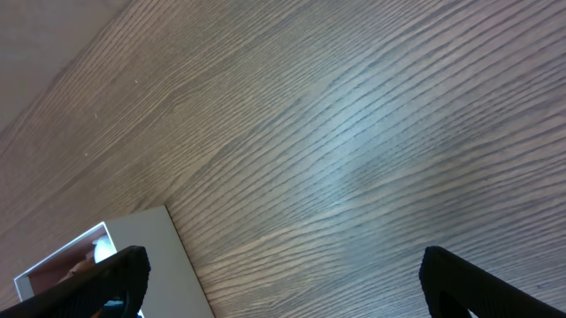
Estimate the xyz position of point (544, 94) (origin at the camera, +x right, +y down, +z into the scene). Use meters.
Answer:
(0.222, -0.053, 0.240)

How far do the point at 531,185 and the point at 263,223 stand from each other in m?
0.26

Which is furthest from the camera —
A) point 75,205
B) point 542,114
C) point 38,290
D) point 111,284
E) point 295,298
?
point 75,205

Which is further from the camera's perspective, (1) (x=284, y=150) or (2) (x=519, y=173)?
(1) (x=284, y=150)

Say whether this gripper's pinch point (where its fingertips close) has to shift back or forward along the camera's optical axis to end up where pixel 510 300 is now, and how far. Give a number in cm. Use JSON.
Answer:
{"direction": "back", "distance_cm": 3.7}

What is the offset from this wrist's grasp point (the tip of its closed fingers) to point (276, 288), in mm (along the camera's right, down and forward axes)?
(-5, 118, 240)

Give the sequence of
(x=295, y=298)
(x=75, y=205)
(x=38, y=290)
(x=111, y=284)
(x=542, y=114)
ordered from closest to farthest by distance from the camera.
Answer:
(x=111, y=284) < (x=542, y=114) < (x=295, y=298) < (x=38, y=290) < (x=75, y=205)

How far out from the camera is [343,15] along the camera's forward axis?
0.973ft

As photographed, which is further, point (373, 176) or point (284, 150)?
point (284, 150)

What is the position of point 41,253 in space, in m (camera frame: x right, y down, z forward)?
(-0.416, 0.166, 0.494)

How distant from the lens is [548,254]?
0.795 feet

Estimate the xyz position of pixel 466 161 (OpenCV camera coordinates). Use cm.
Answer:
(17.1, 0.3, 26.2)

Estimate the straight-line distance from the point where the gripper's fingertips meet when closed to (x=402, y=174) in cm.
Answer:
22.3

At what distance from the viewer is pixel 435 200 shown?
0.27 m

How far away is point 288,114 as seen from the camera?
0.32m

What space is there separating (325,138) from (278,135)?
5.4 cm

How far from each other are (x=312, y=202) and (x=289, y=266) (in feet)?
0.26

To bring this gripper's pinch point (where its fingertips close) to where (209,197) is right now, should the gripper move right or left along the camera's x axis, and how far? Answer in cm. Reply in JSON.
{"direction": "left", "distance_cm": 9.0}

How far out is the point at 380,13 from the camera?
0.28 meters

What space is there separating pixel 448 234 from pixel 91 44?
0.53 metres

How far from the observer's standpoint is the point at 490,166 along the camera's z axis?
0.26m

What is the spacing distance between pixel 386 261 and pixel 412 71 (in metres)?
0.19

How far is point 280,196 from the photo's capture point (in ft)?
1.08

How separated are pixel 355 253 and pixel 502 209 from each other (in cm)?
13.9

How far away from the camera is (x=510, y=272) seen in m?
0.25

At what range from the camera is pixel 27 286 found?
37.2 centimetres

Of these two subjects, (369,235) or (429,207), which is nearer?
(429,207)
